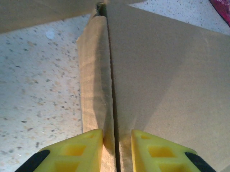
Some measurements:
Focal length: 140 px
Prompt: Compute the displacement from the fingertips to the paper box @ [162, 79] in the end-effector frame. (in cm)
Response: 3.8 cm to the right; 2.4 cm up; 4.2 cm forward

